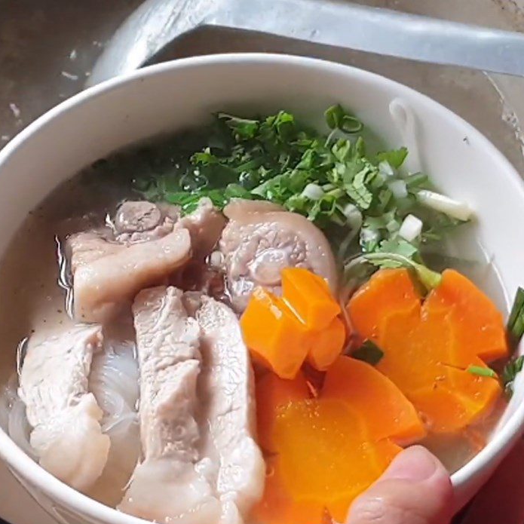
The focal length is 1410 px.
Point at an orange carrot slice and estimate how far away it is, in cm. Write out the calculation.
Location: (328, 442)
Endpoints: (260, 522), (384, 375)
Size in pixels = √((384 − 260)² + (522 − 375)²) = 192 px
True size ≈ 4.5 cm
Distance = focal length × true size ÷ size in pixels = 1410 × 4.5 ÷ 192 = 33.0 cm
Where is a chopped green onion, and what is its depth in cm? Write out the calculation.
Location: (399, 262)
Endpoints: (355, 258), (442, 277)
Size in pixels = √((442 − 355)² + (277 − 258)²) = 89 px
True size ≈ 2.3 cm
Distance = focal length × true size ÷ size in pixels = 1410 × 2.3 ÷ 89 = 36.4 cm
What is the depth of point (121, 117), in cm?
38.8
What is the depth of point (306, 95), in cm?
38.8
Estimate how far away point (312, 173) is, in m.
0.380
